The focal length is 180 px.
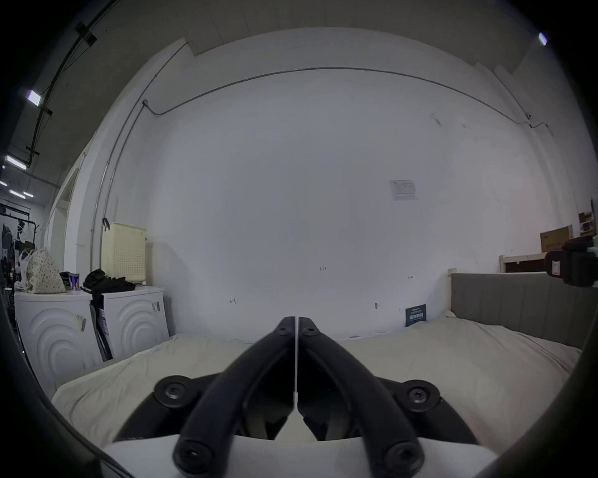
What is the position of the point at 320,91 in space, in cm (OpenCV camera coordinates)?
(20.9, -148.0, 135.7)

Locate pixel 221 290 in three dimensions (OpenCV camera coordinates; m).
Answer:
(-0.559, 0.363, 1.172)

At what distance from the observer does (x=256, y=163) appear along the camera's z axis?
50.31 inches

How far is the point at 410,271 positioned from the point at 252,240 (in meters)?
1.122

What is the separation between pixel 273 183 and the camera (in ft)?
4.068

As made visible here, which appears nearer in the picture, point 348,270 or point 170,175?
point 348,270

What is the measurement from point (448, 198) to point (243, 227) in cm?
165.3

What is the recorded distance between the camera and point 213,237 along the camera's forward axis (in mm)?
1233

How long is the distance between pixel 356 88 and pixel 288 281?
197.0 centimetres

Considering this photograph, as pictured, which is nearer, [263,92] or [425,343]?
[425,343]

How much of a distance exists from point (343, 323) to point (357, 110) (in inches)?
69.94

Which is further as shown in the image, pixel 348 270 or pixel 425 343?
pixel 348 270

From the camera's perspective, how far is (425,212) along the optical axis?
111.2cm

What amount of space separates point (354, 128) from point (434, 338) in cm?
159.7

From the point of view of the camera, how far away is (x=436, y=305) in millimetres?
1001

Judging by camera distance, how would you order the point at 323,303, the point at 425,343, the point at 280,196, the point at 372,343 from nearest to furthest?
the point at 425,343, the point at 372,343, the point at 323,303, the point at 280,196

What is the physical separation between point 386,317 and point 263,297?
33.55 inches

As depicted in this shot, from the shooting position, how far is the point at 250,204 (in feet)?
4.053

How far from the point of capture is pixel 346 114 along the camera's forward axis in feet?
4.223

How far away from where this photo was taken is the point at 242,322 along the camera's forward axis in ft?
3.681

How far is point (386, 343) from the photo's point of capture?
0.808 m

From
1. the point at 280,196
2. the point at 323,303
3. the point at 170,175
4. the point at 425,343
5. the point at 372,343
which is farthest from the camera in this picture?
the point at 170,175

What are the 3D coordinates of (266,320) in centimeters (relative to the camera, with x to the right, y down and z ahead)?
(-22.3, 54.3, 111.1)
